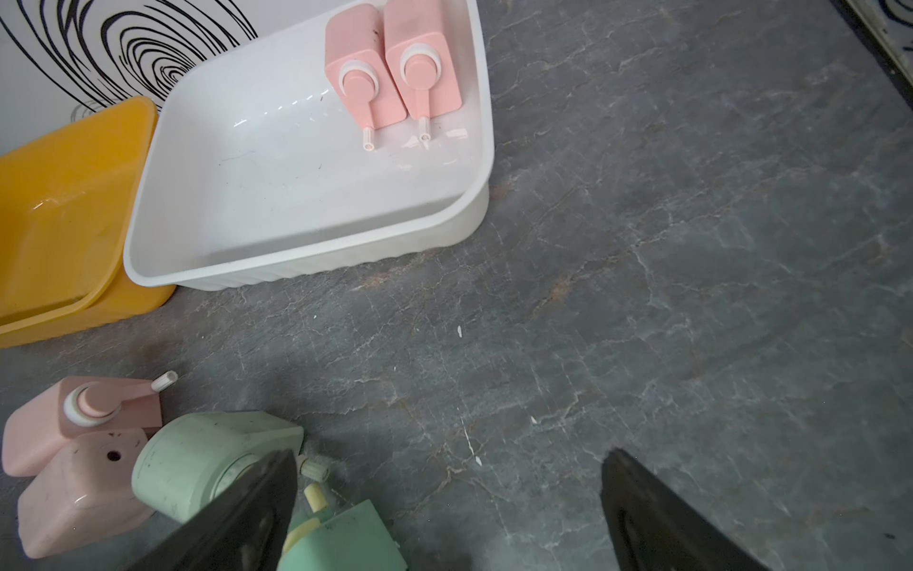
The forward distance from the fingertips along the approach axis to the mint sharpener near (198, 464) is 6.4cm.
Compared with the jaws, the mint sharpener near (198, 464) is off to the left.
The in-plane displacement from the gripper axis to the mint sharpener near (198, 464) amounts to 15.3cm to the left and 9.1cm down.
